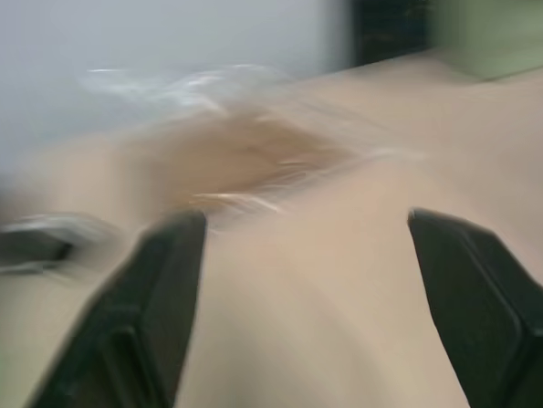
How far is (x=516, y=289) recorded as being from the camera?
0.200 feet

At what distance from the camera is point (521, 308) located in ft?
0.19

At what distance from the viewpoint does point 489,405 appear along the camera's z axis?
0.06 meters

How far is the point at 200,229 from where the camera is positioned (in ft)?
0.31

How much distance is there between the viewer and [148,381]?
0.209ft

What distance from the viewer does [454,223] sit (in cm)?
8.0
